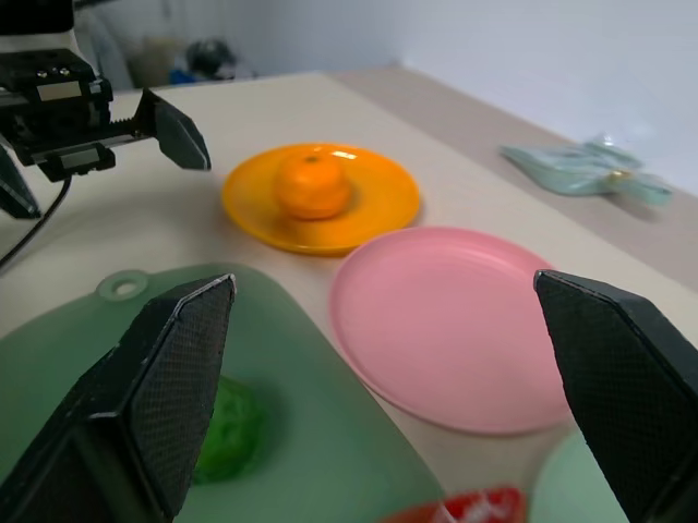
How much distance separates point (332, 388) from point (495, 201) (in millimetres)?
313

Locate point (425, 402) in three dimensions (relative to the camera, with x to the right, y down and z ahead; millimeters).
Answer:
(54, 93, 282)

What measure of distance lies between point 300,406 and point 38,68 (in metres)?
0.24

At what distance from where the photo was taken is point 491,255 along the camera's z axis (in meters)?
0.41

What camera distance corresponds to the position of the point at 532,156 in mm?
573

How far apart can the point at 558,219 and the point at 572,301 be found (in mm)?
432

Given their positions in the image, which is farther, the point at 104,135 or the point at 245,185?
the point at 245,185

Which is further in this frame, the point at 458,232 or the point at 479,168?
the point at 479,168

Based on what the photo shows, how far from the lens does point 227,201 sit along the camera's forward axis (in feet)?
1.39

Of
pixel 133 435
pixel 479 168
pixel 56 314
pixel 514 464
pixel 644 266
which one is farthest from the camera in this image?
pixel 479 168

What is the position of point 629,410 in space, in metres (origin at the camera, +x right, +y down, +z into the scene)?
(0.046, 0.024, 0.068)

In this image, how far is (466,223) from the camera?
0.45 meters

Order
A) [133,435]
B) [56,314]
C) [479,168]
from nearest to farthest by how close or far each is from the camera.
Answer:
[133,435]
[56,314]
[479,168]

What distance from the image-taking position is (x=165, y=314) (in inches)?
2.82

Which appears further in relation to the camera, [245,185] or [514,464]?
[245,185]

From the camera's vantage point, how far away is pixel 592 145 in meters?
0.60

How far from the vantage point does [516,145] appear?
618 millimetres

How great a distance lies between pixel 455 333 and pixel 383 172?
24.3 cm

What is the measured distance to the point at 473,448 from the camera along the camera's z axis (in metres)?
0.26

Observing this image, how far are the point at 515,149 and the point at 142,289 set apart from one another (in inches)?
19.60

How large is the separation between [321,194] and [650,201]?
1.295 ft

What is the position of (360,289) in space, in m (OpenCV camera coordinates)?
(0.014, 0.024, 0.361)

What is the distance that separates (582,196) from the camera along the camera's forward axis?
1.681 ft
